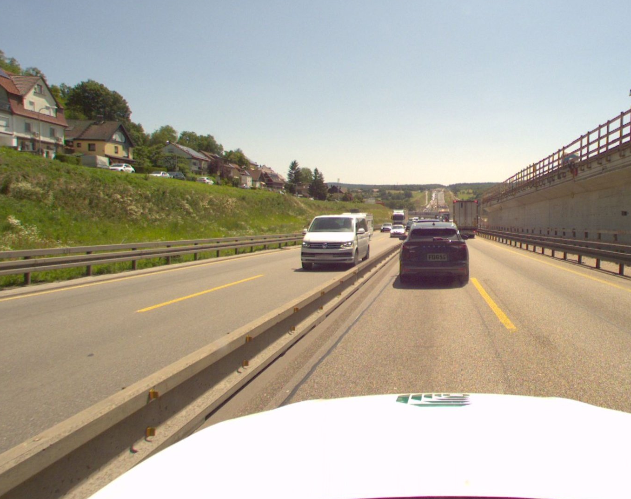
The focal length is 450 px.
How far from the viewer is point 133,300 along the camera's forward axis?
1086 cm

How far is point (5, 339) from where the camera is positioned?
24.6 ft

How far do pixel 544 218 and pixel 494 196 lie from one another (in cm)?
2350

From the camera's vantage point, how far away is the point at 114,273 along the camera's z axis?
53.3 feet

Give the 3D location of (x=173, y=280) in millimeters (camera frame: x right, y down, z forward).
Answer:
(-3732, 829, 14243)

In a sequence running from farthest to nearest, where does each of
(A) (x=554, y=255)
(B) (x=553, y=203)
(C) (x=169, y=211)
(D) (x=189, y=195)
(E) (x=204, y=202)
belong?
(E) (x=204, y=202) > (D) (x=189, y=195) > (C) (x=169, y=211) > (B) (x=553, y=203) > (A) (x=554, y=255)

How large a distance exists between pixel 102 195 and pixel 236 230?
11.7m

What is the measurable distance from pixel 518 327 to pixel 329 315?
317cm

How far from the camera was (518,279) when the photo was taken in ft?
37.4

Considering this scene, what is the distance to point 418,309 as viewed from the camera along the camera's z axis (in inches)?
312

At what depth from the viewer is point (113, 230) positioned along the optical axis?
3250 centimetres

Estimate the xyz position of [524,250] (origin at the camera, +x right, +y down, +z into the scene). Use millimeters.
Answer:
(12083, 133, 23981)

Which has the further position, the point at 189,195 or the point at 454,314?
the point at 189,195

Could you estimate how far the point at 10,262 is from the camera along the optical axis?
7.81 meters

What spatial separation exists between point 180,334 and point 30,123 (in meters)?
4.04

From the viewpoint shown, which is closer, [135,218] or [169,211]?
[135,218]

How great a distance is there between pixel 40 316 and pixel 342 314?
17.2 feet

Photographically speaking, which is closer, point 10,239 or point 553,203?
point 10,239

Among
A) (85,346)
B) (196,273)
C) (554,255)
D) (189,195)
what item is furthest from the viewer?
(189,195)

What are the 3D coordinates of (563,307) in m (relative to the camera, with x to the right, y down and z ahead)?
(4.45, 1.07, 7.35)

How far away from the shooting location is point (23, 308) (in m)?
10.2

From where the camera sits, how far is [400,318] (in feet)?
24.4

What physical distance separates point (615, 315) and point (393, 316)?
12.1 ft
